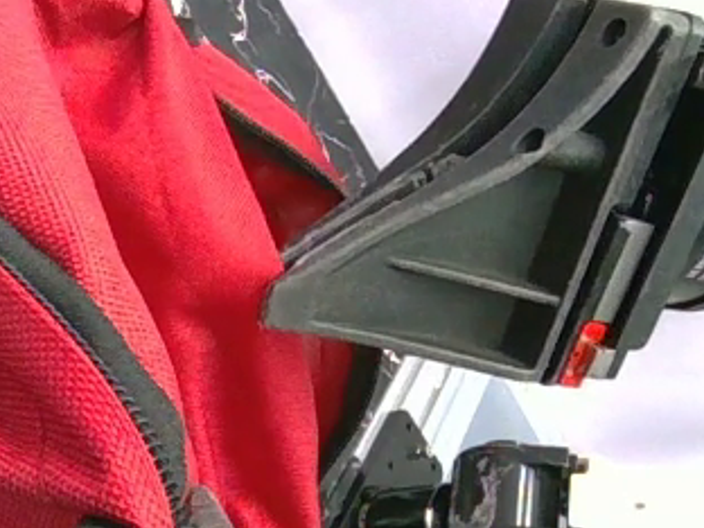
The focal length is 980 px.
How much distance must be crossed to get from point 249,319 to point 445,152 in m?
0.070

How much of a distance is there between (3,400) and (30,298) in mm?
17

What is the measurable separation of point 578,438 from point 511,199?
2.306 ft

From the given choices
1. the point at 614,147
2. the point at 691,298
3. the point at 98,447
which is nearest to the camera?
the point at 98,447

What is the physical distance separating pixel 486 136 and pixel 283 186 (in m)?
0.072

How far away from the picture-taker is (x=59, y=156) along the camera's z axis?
13.9cm

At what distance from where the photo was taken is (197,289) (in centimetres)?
27.3

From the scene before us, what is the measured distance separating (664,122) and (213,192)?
4.62 inches

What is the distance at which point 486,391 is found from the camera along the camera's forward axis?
0.852 meters

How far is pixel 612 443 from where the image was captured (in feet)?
3.032

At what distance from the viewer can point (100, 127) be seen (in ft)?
0.906

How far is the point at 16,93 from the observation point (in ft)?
0.470

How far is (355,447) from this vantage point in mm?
673

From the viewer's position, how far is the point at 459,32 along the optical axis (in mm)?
741

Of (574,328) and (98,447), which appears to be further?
(574,328)

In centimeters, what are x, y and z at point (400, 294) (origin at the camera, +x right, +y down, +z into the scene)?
(1.2, 0.9, 27.2)

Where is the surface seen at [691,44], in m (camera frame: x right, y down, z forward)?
(0.081, -0.053, 0.265)

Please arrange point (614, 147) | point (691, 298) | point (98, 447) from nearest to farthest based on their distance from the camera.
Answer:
point (98, 447)
point (614, 147)
point (691, 298)

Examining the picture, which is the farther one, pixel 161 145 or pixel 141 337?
pixel 161 145

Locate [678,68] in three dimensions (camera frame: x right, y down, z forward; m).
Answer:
(0.079, -0.047, 0.266)

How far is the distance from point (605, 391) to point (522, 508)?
1.143ft

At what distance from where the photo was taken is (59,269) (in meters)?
0.125

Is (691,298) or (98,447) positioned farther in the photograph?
(691,298)
